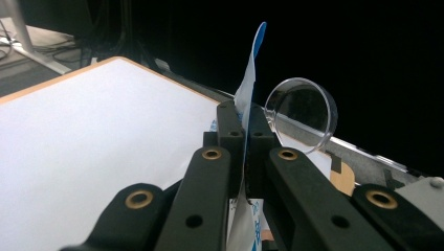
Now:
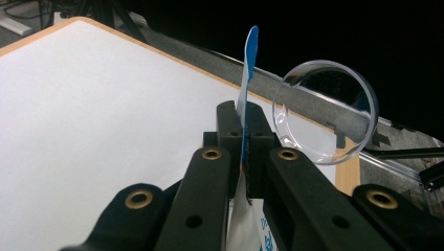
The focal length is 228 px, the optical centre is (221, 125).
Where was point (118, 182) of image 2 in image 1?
[136, 180]
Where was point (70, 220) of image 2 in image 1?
[95, 204]
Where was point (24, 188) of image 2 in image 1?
[63, 177]
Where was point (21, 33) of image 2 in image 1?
[63, 73]
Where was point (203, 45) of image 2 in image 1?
[218, 88]
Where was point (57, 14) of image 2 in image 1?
[94, 59]
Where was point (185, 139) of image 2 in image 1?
hidden
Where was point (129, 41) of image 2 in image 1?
[155, 75]
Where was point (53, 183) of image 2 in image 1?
[85, 175]
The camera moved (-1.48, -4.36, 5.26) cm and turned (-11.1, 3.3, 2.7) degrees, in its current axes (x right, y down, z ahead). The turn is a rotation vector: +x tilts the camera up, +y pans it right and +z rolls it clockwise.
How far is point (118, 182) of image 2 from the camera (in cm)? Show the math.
In image 1: (136, 180)
Lens distortion: small
With the camera's turn undone = (136, 180) rotated by (11.1, -3.3, -2.7) degrees = (125, 140)
Parallax in y = 140 - 182 = -42 px
Pixels from centre = 140 - 125 = 15 px
Depth = (focal length × move down - pixels from centre × move ahead) / parallax = (228 × (-4.36) - 15 × 5.26) / (-42) = (-994.08 - 78.9) / (-42) = -1072.98 / (-42) = 25.5 cm
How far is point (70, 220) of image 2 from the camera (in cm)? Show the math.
In image 1: (95, 204)
Lens distortion: small
With the camera's turn undone = (95, 204) rotated by (11.1, -3.3, -2.7) degrees = (87, 165)
Parallax in y = 165 - 220 = -55 px
Pixels from centre = 165 - 125 = 40 px
Depth = (focal length × move down - pixels from centre × move ahead) / parallax = (228 × (-4.36) - 40 × 5.26) / (-55) = (-994.08 - 210.4) / (-55) = -1204.48 / (-55) = 21.9 cm
